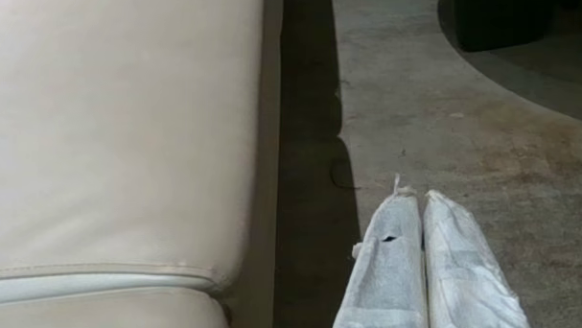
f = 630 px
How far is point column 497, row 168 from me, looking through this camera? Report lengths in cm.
113.8
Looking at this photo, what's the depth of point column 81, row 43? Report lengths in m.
0.693
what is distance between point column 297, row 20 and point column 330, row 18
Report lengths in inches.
3.3
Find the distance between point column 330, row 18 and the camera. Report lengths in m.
1.660
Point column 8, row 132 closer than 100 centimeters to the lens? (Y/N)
Y
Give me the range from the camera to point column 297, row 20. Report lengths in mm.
1667
